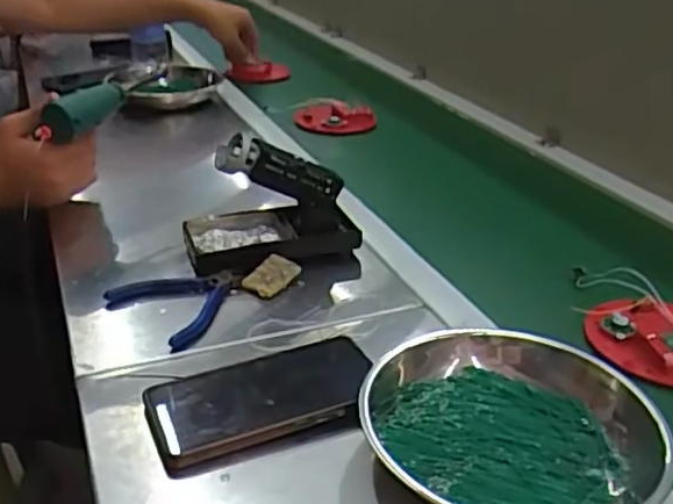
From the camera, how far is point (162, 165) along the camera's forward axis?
1.258 metres

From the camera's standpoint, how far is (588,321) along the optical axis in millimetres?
643

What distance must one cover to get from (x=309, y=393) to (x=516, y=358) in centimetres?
14.9

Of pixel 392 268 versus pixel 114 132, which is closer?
pixel 392 268

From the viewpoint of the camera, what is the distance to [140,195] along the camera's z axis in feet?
4.248

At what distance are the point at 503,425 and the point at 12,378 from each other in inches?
23.11

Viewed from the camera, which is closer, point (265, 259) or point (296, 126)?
point (265, 259)

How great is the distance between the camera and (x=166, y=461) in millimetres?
467

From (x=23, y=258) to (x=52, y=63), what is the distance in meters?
1.371

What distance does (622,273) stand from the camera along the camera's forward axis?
67.7cm

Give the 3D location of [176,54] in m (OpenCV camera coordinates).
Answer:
(-0.351, -0.434, 1.574)

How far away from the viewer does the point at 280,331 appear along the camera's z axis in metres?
0.610

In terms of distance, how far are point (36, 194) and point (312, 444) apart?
0.481 metres

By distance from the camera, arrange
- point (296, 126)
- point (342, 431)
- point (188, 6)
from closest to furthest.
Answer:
point (342, 431)
point (296, 126)
point (188, 6)

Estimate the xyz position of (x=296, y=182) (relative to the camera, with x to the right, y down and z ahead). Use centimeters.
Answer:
(-3.9, -6.8, 71.3)

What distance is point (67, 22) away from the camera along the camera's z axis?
1331mm

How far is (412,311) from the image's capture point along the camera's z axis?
659 millimetres

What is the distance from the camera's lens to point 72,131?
0.768 m

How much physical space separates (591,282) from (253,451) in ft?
1.255

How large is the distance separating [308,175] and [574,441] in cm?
35.4

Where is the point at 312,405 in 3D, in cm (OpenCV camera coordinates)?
(-1.7, 10.8, 50.9)

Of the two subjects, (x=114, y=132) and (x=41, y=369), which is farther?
(x=114, y=132)

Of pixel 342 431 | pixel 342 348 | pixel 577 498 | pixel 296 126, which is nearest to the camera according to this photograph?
pixel 577 498
